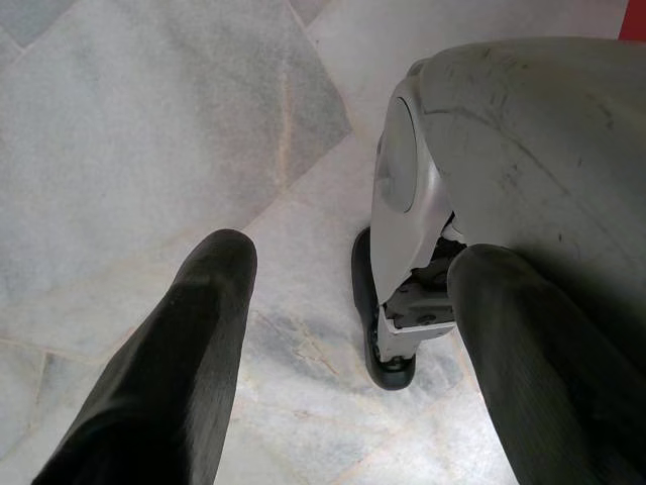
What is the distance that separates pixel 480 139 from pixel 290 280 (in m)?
0.441

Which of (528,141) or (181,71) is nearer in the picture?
(528,141)

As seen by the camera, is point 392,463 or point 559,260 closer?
point 559,260

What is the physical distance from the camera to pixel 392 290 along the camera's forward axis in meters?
0.279

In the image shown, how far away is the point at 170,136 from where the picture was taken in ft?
1.694

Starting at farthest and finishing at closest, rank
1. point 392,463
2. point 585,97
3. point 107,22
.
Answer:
1. point 392,463
2. point 107,22
3. point 585,97

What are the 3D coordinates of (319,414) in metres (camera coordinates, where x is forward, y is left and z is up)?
(0.552, 0.007, -0.233)

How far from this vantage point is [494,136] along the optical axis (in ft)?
0.337

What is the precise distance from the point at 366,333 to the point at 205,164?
0.962 ft

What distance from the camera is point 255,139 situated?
515 mm

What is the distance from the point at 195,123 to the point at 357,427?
17.75 inches

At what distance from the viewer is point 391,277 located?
27.2 cm

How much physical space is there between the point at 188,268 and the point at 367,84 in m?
0.475

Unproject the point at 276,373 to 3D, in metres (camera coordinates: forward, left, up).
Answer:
(0.548, 0.065, -0.176)

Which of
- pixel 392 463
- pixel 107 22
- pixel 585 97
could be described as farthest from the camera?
pixel 392 463

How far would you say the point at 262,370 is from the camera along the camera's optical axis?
0.548 m

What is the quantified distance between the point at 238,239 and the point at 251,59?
469 mm

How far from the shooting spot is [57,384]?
1.805 ft

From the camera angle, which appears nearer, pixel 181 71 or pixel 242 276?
pixel 242 276

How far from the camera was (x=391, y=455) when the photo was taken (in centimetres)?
55.4

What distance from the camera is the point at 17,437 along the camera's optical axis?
0.557m

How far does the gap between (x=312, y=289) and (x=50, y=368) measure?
0.367m

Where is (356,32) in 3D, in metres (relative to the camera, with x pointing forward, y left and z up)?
(0.499, -0.040, 0.254)
